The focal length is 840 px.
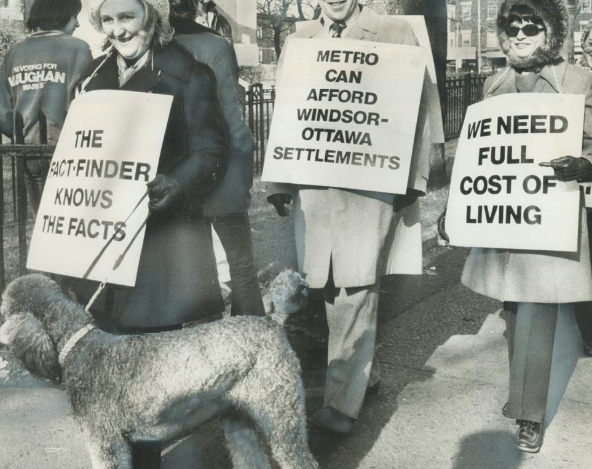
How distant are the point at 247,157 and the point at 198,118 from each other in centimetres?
121

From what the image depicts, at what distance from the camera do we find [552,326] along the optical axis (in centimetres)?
368

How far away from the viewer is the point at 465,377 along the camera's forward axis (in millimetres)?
4499

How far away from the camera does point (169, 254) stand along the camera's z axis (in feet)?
10.0

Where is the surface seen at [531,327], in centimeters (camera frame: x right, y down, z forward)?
(101, 40, 366)

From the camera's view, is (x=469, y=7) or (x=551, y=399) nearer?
(x=551, y=399)

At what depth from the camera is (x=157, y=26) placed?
2.98 metres

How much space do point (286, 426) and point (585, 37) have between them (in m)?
3.08

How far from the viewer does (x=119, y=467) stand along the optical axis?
8.86ft

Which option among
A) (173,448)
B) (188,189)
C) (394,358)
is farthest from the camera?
(394,358)

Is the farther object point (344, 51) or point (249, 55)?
point (249, 55)

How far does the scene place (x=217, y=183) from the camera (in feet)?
10.2

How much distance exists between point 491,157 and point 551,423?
1.28 meters

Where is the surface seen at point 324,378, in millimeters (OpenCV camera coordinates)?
(151, 761, 4460)

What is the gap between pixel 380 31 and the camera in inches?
148

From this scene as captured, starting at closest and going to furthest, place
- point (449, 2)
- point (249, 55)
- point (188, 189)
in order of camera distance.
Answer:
point (188, 189) < point (249, 55) < point (449, 2)

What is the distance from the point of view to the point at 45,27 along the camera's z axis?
4787 mm

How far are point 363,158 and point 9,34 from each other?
309 cm

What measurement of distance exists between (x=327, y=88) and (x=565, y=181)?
1.11m

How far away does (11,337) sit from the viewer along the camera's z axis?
99.6 inches

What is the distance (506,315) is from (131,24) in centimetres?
213

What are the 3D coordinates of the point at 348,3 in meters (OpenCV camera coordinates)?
(0.23, -1.04, 3.73)

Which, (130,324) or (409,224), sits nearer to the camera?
(130,324)
